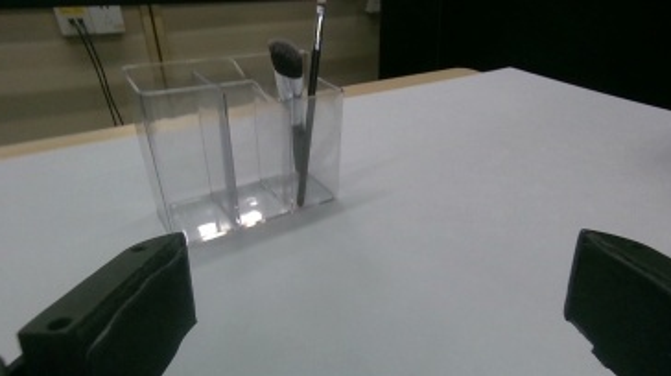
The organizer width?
around 0.127m
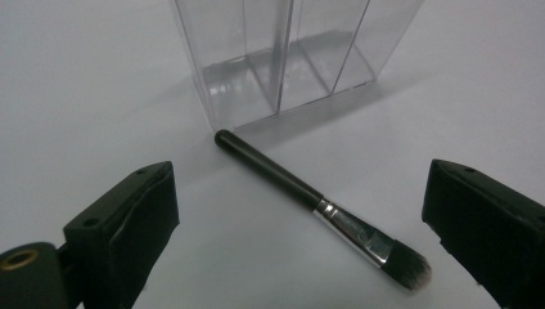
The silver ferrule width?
around 0.013m
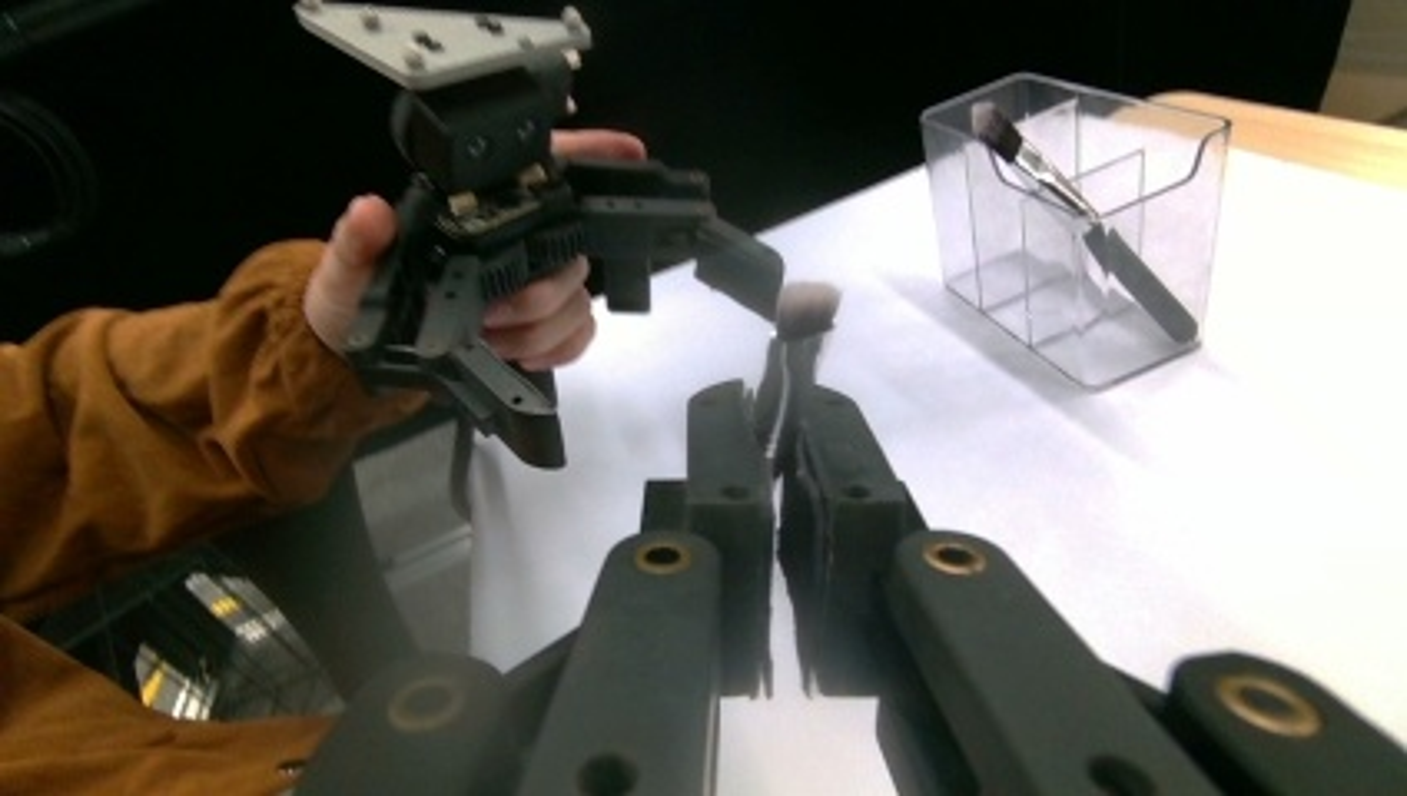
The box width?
around 0.130m
